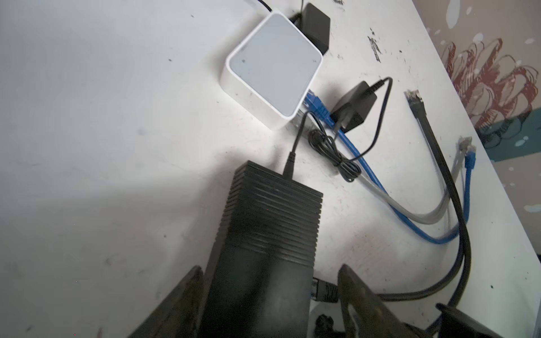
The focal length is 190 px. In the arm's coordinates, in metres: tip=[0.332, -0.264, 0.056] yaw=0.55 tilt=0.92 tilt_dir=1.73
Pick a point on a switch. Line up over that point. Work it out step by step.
Switch: pixel (272, 211)
Where the gripper would land: (253, 270)
Error right in the picture ≈ 0.012 m
Error up in the picture ≈ 0.031 m
Picture right, in the arm's axes = (cos(yaw), sin(yaw)) = (cos(0.55), sin(0.55)) = (0.853, 0.523)
Picture up, in the arm's axes = (-sin(yaw), cos(yaw)) = (-0.523, 0.853)
Move = error right × picture right + error up × picture up = 0.012 × (0.853, 0.523) + 0.031 × (-0.523, 0.853) = (-0.006, 0.033) m
Goal = tip + move = (0.332, -0.264) + (-0.006, 0.033) = (0.326, -0.231) m
Length of the move = √((-0.006)² + 0.033²) = 0.034 m
Lined up before moving (within 0.02 m)? 0.034 ≥ 0.02, so no
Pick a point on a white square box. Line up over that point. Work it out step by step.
White square box: pixel (272, 67)
Where the gripper would land: (253, 270)
Error right in the picture ≈ 0.014 m
Error up in the picture ≈ 0.147 m
Picture right, in the arm's axes = (cos(yaw), sin(yaw)) = (cos(0.55), sin(0.55)) = (0.853, 0.523)
Picture up, in the arm's axes = (-sin(yaw), cos(yaw)) = (-0.523, 0.853)
Move = error right × picture right + error up × picture up = 0.014 × (0.853, 0.523) + 0.147 × (-0.523, 0.853) = (-0.065, 0.133) m
Goal = tip + move = (0.332, -0.264) + (-0.065, 0.133) = (0.267, -0.131) m
Length of the move = √((-0.065)² + 0.133²) = 0.148 m
Lined up before moving (within 0.02 m)? 0.148 ≥ 0.02, so no
